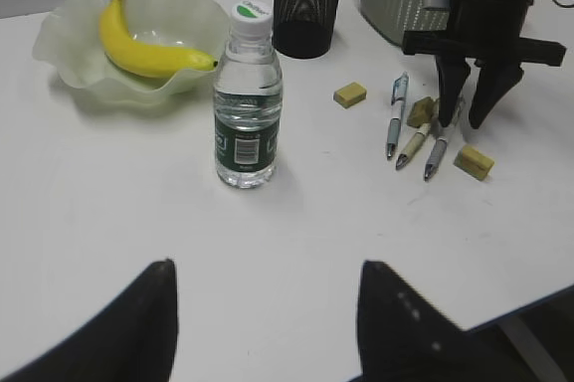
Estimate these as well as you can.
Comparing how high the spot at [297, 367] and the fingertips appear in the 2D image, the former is lower.
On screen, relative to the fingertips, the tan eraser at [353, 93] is higher.
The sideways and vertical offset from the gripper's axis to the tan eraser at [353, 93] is 0.10 m right and 0.05 m down.
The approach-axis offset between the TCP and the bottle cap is 0.25 m.
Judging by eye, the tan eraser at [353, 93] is 0.54 m from the camera.
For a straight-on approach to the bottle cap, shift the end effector 0.01 m left and 0.05 m up.
